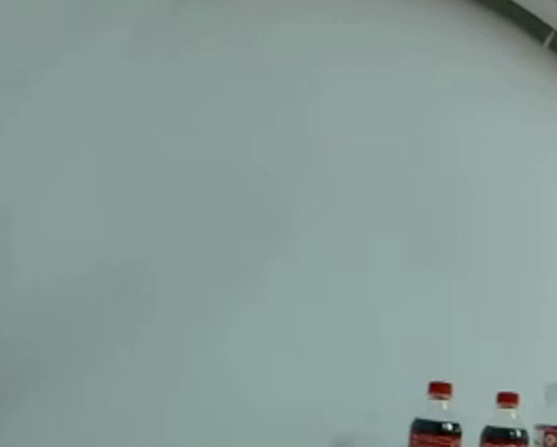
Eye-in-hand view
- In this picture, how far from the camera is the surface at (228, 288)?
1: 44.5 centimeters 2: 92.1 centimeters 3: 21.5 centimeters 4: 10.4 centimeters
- 1
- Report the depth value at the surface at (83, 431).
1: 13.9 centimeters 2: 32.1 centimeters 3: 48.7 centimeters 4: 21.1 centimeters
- 2
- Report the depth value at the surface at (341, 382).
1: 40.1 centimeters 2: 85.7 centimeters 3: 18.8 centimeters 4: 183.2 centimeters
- 1
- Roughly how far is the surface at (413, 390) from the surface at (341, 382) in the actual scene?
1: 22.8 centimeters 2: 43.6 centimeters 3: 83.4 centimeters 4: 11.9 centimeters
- 4
